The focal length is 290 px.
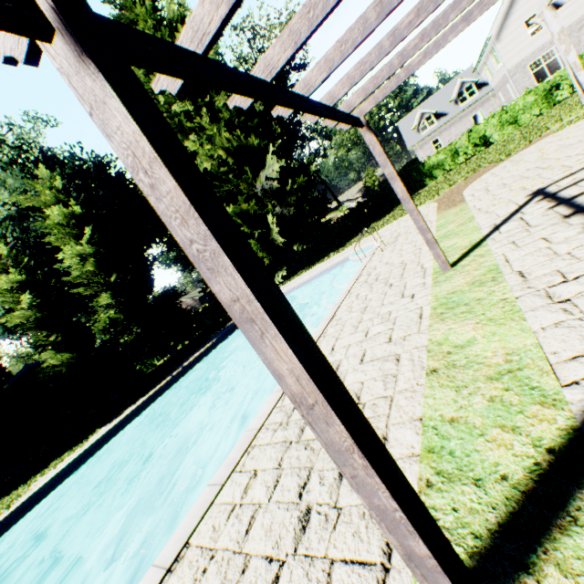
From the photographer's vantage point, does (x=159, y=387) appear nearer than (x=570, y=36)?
Yes

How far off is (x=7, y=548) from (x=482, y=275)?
13.9 meters

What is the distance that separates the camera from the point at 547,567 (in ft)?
4.42

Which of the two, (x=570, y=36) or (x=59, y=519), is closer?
(x=59, y=519)

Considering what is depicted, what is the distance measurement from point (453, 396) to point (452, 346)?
804mm

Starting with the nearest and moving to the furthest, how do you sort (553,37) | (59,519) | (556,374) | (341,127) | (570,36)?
(556,374)
(341,127)
(553,37)
(59,519)
(570,36)

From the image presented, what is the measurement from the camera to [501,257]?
4.43 m

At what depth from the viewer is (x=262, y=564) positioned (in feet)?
7.29

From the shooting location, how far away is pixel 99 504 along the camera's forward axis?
1013 centimetres

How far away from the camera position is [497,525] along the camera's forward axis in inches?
62.7

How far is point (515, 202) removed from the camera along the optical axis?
6465 millimetres

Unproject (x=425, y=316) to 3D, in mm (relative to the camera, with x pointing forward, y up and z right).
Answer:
(4203, -348, 1924)

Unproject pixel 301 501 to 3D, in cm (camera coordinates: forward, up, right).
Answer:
(254, -182, 8)

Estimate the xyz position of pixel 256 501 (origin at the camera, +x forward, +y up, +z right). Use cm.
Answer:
(287, -206, -34)

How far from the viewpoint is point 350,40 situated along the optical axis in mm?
2615

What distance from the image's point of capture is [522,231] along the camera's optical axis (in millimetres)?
4836

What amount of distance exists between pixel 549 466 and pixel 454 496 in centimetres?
56

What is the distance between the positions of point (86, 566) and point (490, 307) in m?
13.1

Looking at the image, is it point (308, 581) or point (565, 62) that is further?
point (565, 62)

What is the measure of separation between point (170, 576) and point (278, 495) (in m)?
1.20

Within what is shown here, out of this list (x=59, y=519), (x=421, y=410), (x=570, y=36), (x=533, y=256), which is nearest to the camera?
(x=421, y=410)

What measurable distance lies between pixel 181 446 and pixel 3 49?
1389 centimetres

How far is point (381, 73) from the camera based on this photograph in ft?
12.8
